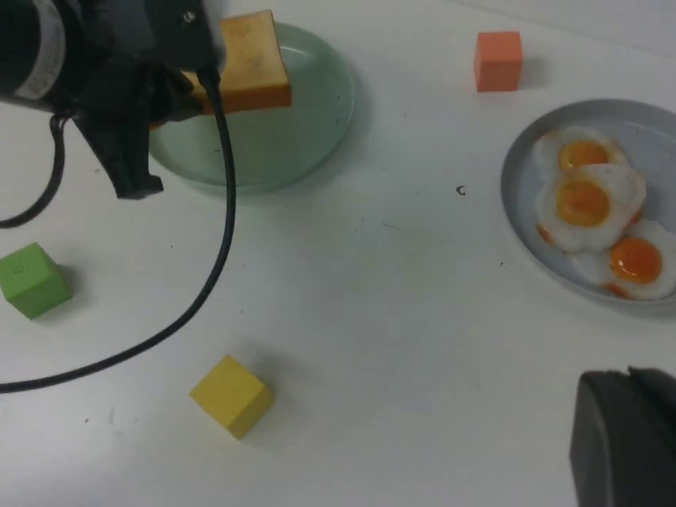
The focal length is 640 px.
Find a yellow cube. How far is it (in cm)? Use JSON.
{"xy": [231, 395], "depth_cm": 40.9}
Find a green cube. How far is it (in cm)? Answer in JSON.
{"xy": [27, 272], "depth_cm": 45.5}
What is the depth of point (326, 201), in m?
0.518
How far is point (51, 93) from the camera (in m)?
0.331
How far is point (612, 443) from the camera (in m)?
0.089
